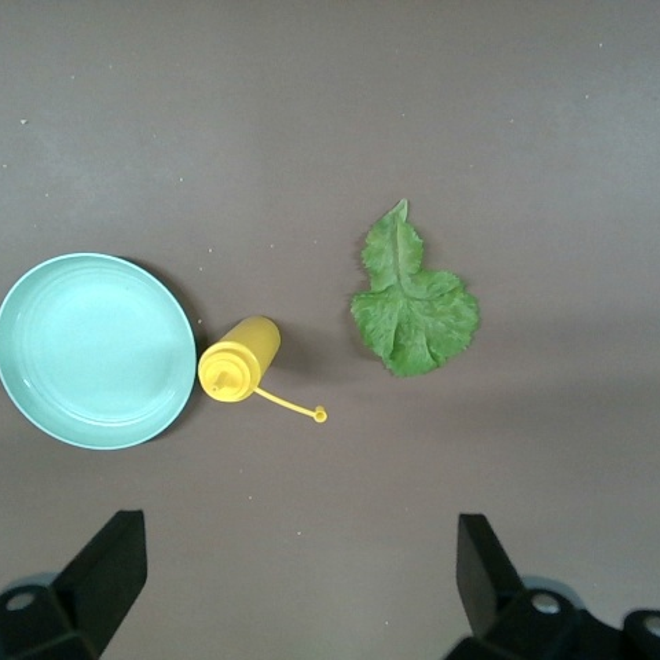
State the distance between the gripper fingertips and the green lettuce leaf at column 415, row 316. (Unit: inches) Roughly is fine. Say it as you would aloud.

Fifteen inches.

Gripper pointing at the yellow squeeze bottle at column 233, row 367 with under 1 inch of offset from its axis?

No.

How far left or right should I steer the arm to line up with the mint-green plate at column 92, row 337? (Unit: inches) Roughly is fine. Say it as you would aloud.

Nine inches left.

